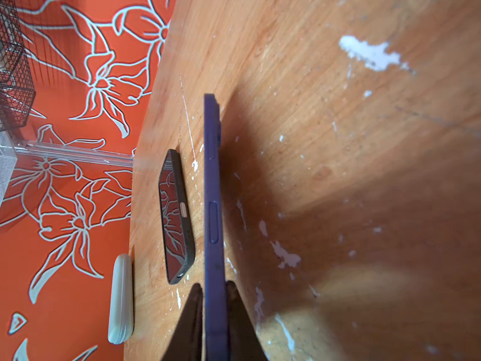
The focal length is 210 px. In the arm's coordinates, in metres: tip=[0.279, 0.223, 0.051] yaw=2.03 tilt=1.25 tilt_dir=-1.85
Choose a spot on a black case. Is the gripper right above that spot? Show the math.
Black case: at (177, 217)
Spot straight below the gripper: (278, 285)
Offset right in the image ≈ -0.147 m
Offset up in the image ≈ 0.036 m
Image right, in the arm's axes = (cos(yaw), sin(yaw)) = (cos(2.03), sin(2.03)) = (-0.443, 0.896)
Image up, in the arm's axes = (-sin(yaw), cos(yaw)) = (-0.896, -0.443)
Move = offset right * image right + offset up * image up = -0.147 * (-0.443, 0.896) + 0.036 * (-0.896, -0.443) = (0.033, -0.148) m
New position = tip + move = (0.279, 0.223) + (0.033, -0.148) = (0.312, 0.075) m
Length of the move = sqrt(0.033^2 + (-0.148)^2) = 0.152 m
Lined up (within 0.02 m)? 0.152 >= 0.02, so no
